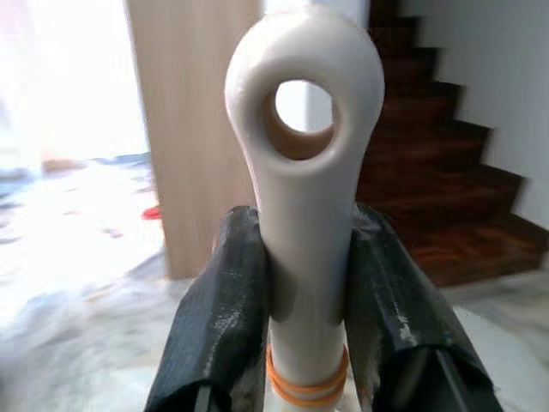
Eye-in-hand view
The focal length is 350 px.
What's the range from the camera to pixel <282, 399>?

9.7 cm

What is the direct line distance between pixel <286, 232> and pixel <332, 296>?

2.3 cm

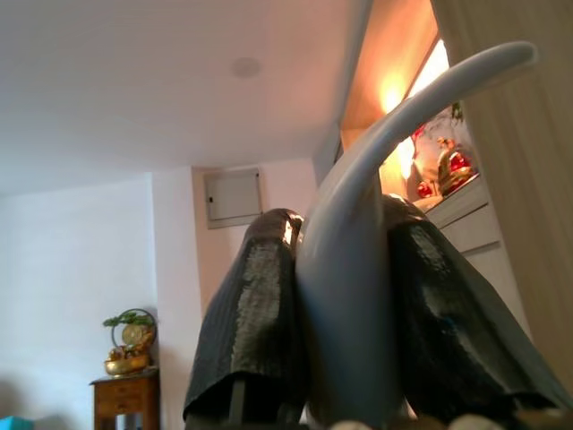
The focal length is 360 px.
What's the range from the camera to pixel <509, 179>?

81.3 cm

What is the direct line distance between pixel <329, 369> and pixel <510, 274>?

85.9 cm

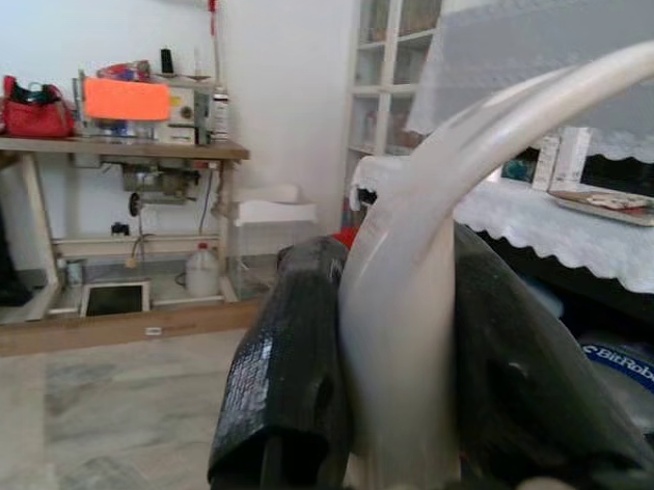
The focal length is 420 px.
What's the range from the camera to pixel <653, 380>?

68.1 cm

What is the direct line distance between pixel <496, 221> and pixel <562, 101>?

91.5 cm

